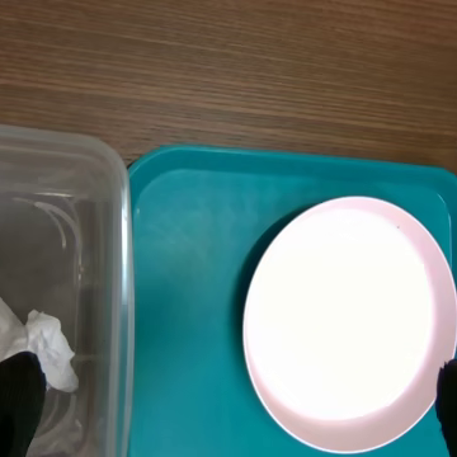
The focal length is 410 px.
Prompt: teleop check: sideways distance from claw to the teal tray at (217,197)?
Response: Left 1.7 cm

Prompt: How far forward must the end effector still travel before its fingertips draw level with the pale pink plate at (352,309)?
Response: 19.4 cm

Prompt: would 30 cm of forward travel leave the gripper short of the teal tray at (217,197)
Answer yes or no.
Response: No

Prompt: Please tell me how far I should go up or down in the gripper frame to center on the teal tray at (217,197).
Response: Down 3.7 cm

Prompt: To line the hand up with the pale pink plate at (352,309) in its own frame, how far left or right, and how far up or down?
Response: Right 8.7 cm / down 12.7 cm

